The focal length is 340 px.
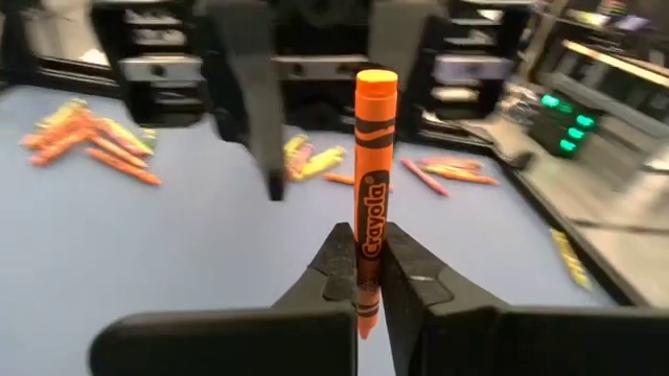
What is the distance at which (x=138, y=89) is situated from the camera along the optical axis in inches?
6.21

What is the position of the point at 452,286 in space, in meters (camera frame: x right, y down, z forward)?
(0.023, 0.020, 0.066)

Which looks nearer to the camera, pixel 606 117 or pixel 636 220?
pixel 636 220

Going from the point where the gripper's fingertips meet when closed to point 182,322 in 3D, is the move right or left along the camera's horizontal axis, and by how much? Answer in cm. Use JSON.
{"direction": "left", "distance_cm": 2.7}

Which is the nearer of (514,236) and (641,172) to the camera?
(514,236)

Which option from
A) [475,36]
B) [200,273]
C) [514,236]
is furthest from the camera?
[514,236]

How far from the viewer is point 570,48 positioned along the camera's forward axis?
11.021 ft

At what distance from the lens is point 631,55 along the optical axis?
3.214 meters

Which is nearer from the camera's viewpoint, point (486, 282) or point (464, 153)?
point (486, 282)

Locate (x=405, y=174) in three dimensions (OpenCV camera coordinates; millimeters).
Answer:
(101, -16, 490)

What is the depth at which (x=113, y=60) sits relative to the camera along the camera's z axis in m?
0.141

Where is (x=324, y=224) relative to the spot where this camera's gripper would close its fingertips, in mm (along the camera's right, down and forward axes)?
(-21, 22, 257)

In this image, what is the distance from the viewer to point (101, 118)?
0.432m

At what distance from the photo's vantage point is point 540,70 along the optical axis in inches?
148.11

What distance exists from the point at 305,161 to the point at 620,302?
38.8 cm

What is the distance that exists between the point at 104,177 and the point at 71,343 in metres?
0.186

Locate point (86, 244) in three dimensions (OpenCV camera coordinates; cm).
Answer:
(-20.7, 4.9, 28.2)

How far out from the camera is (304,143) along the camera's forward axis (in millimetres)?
497

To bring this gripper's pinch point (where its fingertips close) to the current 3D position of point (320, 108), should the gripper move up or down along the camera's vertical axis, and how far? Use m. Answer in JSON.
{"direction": "up", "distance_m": 0.059}

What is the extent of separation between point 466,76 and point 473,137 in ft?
1.642

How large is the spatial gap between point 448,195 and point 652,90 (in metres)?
3.530

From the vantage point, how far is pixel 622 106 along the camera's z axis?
2.927m

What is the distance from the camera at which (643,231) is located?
7.724 feet

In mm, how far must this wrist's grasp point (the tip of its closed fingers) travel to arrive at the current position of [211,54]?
93

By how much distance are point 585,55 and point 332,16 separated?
161.06 inches

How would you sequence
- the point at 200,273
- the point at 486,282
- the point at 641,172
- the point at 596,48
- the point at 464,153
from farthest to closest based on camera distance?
the point at 596,48
the point at 641,172
the point at 464,153
the point at 486,282
the point at 200,273

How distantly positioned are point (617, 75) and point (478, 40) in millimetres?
3989
